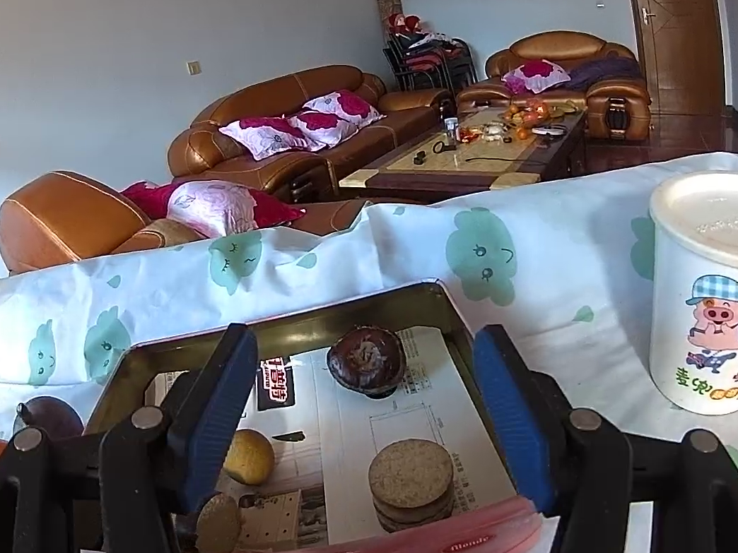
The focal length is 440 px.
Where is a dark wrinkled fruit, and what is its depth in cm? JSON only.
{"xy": [367, 359], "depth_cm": 22.1}
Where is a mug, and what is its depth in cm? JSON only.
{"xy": [720, 222], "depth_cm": 14.5}
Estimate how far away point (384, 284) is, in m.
0.269
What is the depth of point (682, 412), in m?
0.156
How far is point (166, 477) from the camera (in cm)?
6.0
